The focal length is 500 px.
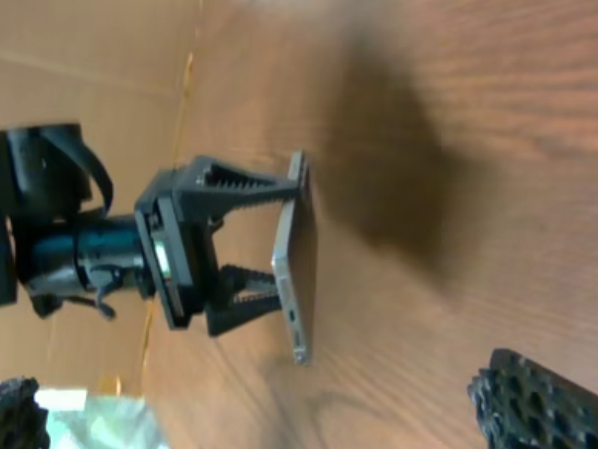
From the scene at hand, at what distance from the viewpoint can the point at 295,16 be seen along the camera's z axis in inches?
22.93

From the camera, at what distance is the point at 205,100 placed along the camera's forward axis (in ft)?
2.774

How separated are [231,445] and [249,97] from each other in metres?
0.438

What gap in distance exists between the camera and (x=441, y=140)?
1.151 feet

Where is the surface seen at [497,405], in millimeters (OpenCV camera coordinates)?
(34, 32, 92)

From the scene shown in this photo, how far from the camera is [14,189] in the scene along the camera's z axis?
1.012 feet

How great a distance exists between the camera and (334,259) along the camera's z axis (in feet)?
1.457

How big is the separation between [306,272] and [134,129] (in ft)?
2.307

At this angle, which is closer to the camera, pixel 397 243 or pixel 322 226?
pixel 397 243

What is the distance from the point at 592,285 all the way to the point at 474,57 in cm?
16.2

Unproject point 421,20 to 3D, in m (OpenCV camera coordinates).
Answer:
(0.091, -0.153, 0.387)

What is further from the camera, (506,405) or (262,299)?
(262,299)

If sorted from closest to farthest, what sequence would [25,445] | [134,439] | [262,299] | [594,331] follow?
[25,445] → [594,331] → [262,299] → [134,439]

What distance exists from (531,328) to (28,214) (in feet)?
1.018

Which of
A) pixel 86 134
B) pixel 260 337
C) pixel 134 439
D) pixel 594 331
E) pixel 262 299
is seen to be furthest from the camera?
pixel 134 439

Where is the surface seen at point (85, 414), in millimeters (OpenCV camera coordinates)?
(-423, 377, 943)

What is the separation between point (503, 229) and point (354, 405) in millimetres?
179

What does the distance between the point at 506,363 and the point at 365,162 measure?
1.120 feet

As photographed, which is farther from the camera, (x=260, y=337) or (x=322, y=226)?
(x=260, y=337)

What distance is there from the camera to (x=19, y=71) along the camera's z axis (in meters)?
0.805

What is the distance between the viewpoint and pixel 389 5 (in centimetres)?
42.5

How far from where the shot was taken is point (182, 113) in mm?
946

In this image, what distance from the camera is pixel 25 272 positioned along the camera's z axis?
321 mm
